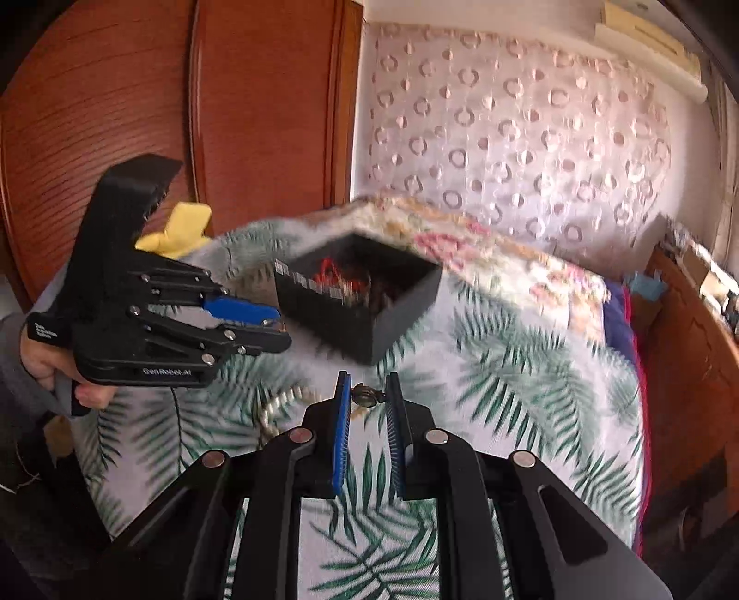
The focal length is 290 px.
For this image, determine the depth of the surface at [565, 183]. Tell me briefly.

Close to 1.41 m.

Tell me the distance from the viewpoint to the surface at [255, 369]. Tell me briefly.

Looks like 0.24 m.

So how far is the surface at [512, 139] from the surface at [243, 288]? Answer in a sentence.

My estimate is 1.94 m.

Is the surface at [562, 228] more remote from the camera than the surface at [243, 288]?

yep

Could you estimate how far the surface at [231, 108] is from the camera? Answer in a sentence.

It's 0.72 m away.

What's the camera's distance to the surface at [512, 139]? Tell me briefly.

Looks like 1.46 m.

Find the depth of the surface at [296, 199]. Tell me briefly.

Depth: 1.21 m.

